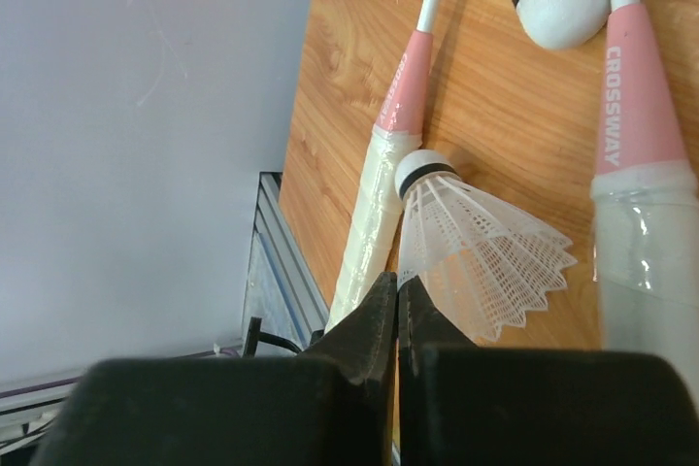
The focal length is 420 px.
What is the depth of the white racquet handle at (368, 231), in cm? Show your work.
Real span ≈ 2.4 cm
Endpoints: (350, 227), (392, 238)
Apparent span = √((392 − 350)² + (238 − 227)²) = 43 px
Depth = focal length × real span ÷ apparent span = 420 × 2.4 ÷ 43 = 23.4 cm
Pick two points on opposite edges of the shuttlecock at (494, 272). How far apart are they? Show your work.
Real span ≈ 6.2 cm
Endpoints: (404, 212), (546, 306)
Apparent span = √((546 − 404)² + (306 − 212)²) = 170 px
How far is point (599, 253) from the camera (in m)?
0.113
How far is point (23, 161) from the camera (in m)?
0.349
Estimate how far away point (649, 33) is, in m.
0.107
